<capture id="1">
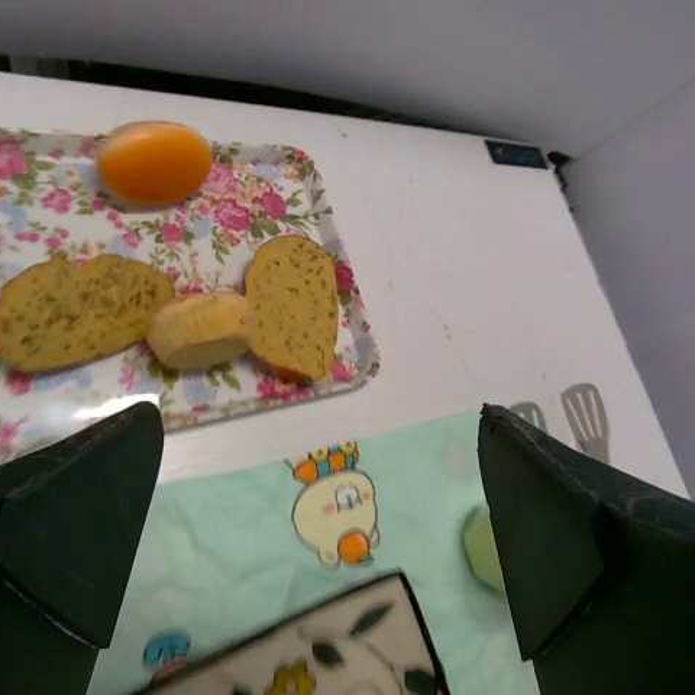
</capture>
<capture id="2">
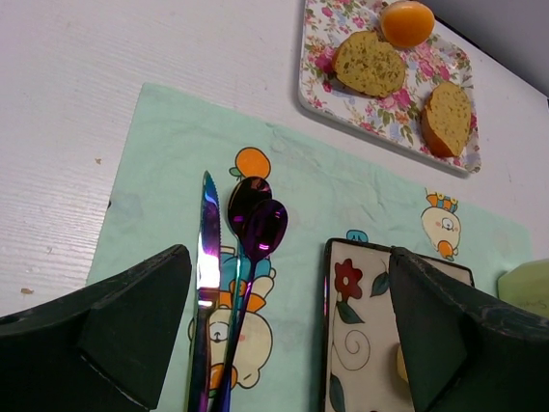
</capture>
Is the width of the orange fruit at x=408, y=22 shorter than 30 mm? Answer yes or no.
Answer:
no
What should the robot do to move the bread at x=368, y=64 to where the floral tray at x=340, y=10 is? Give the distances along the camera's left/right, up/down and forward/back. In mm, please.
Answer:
left 26 mm / up 89 mm / forward 50 mm
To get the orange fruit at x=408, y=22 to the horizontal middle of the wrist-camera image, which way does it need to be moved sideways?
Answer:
left
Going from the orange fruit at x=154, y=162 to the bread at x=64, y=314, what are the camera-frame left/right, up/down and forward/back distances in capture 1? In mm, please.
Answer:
left 34 mm / down 104 mm / back 52 mm
